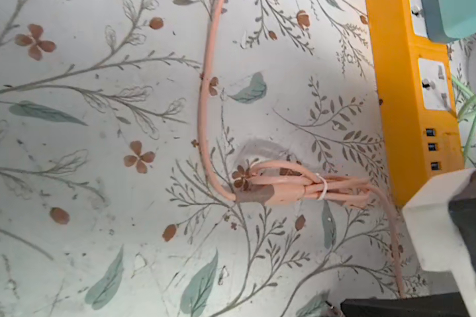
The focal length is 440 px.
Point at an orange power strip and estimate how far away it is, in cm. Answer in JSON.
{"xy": [413, 65], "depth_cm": 30.0}
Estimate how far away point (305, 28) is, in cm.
28.1
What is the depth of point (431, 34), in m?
0.313
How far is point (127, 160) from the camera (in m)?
0.201
